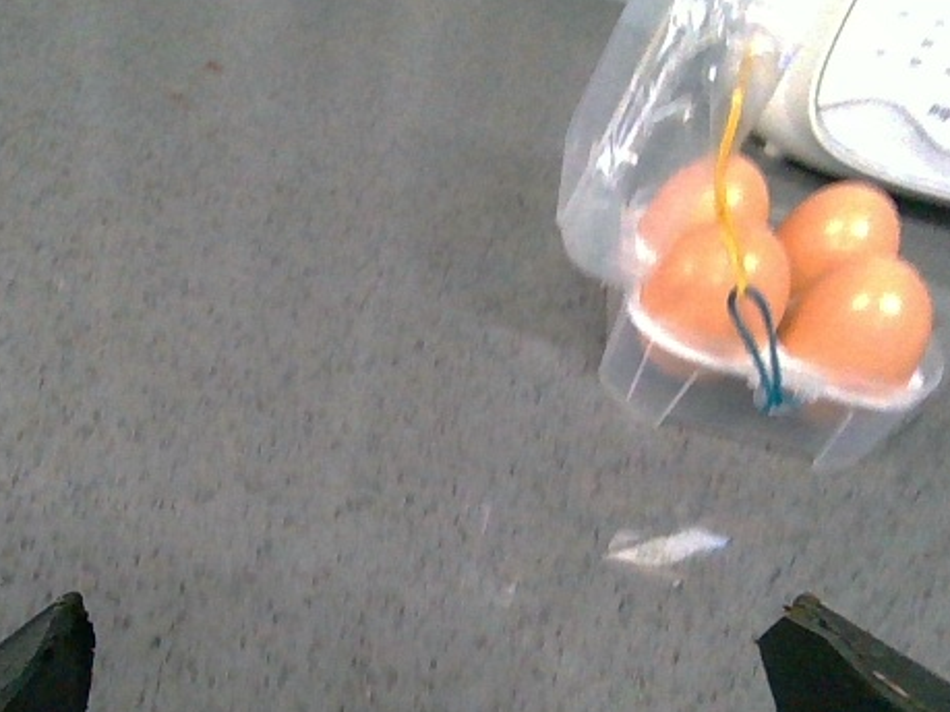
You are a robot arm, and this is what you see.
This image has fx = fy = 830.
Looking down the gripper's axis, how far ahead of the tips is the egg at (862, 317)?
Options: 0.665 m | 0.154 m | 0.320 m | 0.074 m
0.154 m
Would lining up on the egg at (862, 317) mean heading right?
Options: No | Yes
Yes
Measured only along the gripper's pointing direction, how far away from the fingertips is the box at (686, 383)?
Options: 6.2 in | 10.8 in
6.2 in
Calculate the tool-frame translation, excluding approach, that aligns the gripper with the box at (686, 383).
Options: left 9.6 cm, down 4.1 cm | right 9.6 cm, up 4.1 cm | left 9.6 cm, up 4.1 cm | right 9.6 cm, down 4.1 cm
right 9.6 cm, down 4.1 cm
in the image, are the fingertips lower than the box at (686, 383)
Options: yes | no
yes
